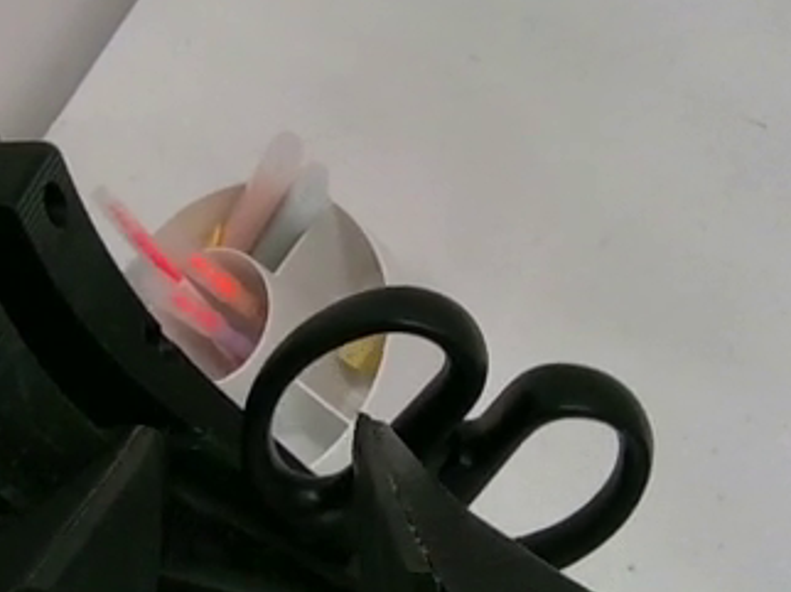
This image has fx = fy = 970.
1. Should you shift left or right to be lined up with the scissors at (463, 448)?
I'm going with right.
